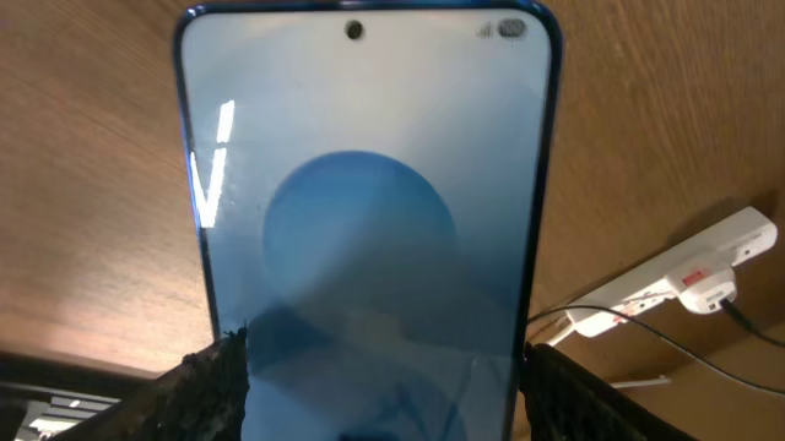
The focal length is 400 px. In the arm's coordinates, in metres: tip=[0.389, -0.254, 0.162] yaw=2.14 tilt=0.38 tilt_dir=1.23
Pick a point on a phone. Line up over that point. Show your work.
Phone: pixel (366, 109)
Going straight down, the gripper lands at: (388, 362)
Offset right in the image ≈ 0.001 m
Offset up in the image ≈ 0.054 m
Image right, in the arm's axes = (cos(yaw), sin(yaw)) = (cos(2.14), sin(2.14)) = (-0.539, 0.842)
Image up, in the arm's axes = (-sin(yaw), cos(yaw)) = (-0.842, -0.539)
Move = offset right × image right + offset up × image up = 0.001 × (-0.539, 0.842) + 0.054 × (-0.842, -0.539) = (-0.046, -0.028) m
Target = tip + move = (0.389, -0.254) + (-0.046, -0.028) = (0.343, -0.282) m
Distance to move = √((-0.046)² + (-0.028)²) = 0.054 m
Already lined up (within 0.02 m)? 0.054 ≥ 0.02, so no
